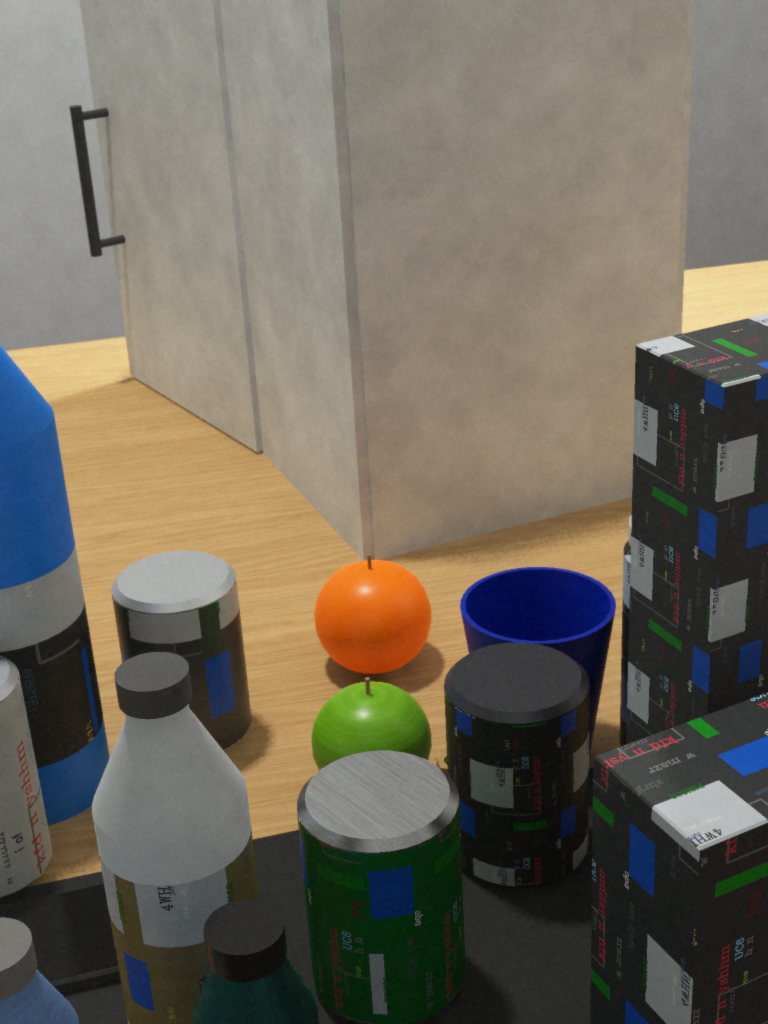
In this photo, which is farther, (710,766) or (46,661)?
(46,661)

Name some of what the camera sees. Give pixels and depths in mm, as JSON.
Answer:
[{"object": "can", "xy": [383, 886], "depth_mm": 644}]

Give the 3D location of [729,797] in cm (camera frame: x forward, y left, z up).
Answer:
(49.1, -11.5, -9.5)

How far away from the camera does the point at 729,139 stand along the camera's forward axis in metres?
3.677

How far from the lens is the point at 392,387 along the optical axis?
1061 millimetres

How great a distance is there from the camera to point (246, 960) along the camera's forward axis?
1.739ft

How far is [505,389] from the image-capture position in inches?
43.30

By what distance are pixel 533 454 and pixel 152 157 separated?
456 millimetres

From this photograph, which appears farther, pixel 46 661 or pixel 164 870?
pixel 46 661

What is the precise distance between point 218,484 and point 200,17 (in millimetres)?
379

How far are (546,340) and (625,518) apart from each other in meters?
0.160

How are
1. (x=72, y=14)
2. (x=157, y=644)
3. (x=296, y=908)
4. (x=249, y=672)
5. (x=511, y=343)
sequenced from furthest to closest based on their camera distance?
1. (x=72, y=14)
2. (x=511, y=343)
3. (x=249, y=672)
4. (x=157, y=644)
5. (x=296, y=908)

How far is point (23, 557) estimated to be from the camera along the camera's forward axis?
773mm

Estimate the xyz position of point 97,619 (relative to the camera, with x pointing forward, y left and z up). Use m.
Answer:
(1.054, 0.206, -0.077)

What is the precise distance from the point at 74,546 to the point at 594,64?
1.659ft

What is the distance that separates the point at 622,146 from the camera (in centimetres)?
105.9

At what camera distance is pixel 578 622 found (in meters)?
0.874

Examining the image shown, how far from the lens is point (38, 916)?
756 millimetres
